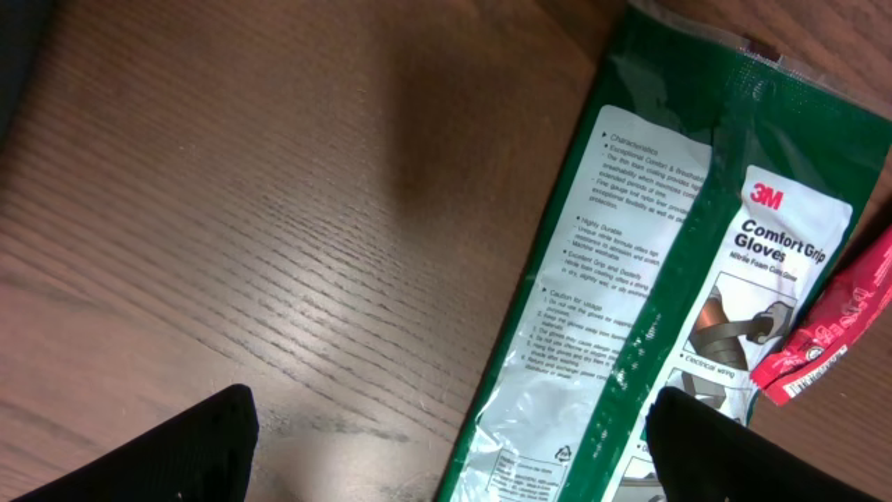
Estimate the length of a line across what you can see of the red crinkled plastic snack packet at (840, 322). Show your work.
Physical span ≈ 2.4 cm
Edge pixels: (817, 302), (857, 337)
Apparent span = √((857 − 817)² + (337 − 302)²) = 53 px
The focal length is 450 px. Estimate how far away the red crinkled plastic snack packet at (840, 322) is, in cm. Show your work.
Depth = focal length × physical span ÷ apparent span = 450 × 2.4 ÷ 53 = 20.4 cm
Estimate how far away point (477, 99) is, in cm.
18.7
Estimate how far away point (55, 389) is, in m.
0.203
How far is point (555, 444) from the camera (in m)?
0.209
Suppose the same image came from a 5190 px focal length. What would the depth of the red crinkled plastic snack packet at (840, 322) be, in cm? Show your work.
Depth = focal length × physical span ÷ apparent span = 5190 × 2.4 ÷ 53 = 235.0 cm
